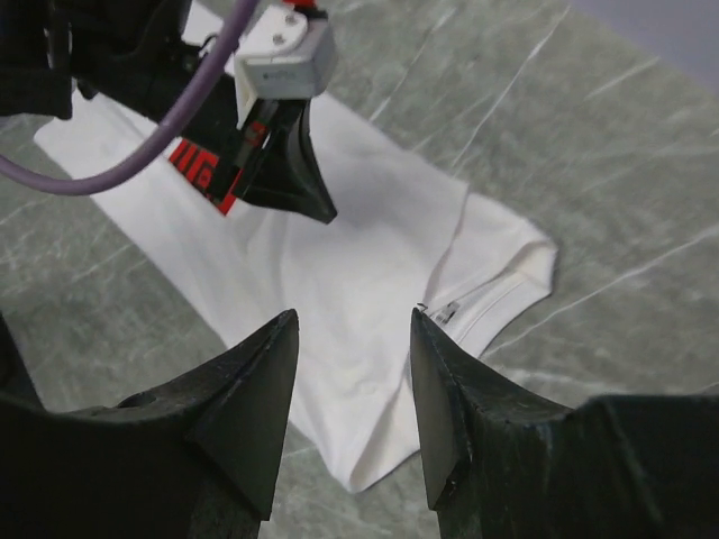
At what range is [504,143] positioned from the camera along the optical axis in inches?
15.62

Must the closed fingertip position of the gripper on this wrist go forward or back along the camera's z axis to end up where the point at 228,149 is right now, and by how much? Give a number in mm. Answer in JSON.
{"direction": "forward", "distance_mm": 143}

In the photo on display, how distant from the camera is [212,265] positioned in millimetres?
477

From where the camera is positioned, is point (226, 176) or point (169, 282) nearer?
point (226, 176)

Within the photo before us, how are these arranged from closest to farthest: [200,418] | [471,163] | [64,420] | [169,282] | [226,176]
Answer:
[64,420]
[200,418]
[226,176]
[471,163]
[169,282]

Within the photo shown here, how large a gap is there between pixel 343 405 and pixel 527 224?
8.99 inches

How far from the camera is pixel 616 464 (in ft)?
0.104

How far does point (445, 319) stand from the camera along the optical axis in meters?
0.385

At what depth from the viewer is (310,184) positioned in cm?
34.7

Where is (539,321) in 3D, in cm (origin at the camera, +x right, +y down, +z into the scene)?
(14.0, 4.5, 36.0)

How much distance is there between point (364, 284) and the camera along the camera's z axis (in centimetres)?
41.5

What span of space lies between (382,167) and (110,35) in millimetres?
242

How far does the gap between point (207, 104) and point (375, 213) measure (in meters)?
0.183

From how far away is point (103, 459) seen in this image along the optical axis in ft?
0.157

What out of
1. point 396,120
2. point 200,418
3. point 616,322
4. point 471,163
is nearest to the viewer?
point 200,418

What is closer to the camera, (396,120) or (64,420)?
(64,420)

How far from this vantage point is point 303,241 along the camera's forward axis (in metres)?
0.442

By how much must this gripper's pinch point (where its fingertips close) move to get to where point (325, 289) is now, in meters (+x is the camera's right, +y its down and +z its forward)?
(-0.036, 0.003, 0.278)

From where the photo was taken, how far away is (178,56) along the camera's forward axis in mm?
284

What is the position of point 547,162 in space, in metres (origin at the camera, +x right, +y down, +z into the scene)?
(0.156, -0.091, 0.382)

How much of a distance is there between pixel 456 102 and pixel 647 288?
0.761ft

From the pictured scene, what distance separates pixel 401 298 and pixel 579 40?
0.280 m

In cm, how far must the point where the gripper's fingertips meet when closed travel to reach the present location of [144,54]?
23.4

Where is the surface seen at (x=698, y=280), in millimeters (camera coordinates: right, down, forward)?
(248, 10, 329)

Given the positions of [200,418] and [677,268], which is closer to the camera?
[200,418]

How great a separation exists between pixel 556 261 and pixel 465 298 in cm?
8.0

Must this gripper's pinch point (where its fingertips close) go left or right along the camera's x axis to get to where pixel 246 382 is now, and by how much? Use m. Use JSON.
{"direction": "left", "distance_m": 0.019}
